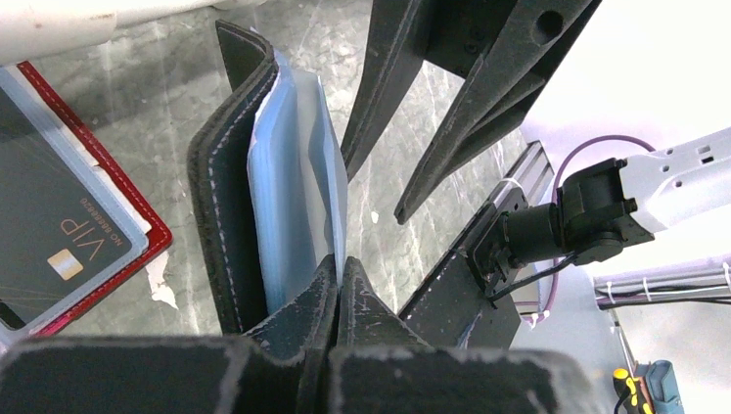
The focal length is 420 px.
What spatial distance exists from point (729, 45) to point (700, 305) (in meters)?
0.553

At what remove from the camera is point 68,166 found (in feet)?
0.595

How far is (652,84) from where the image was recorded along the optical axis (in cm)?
61.1

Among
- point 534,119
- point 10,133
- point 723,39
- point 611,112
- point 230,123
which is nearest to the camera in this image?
point 230,123

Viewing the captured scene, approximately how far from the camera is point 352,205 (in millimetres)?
327

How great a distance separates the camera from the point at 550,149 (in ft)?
2.383

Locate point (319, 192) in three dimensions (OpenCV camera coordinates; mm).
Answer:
(-14, -5, 134)

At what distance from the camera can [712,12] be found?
0.545 metres

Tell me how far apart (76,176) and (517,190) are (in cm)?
50.3

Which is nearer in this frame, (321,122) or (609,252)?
(321,122)

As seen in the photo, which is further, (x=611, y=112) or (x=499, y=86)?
(x=611, y=112)

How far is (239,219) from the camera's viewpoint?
99 mm

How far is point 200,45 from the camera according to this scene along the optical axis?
0.261 meters

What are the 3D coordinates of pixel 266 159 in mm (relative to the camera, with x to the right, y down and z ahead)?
(-23, -11, 97)

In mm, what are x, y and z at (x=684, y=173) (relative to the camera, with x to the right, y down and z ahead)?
(272, -28, 358)

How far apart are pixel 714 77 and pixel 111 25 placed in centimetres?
70.8

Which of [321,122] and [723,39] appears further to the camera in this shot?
[723,39]

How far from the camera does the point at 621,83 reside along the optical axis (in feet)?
2.063

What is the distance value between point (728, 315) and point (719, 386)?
0.187 meters

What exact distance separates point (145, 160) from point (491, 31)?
177 millimetres

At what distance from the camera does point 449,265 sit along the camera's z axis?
40.6cm

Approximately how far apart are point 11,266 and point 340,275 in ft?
0.438

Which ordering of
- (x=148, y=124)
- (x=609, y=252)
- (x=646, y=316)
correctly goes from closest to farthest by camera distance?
1. (x=148, y=124)
2. (x=609, y=252)
3. (x=646, y=316)
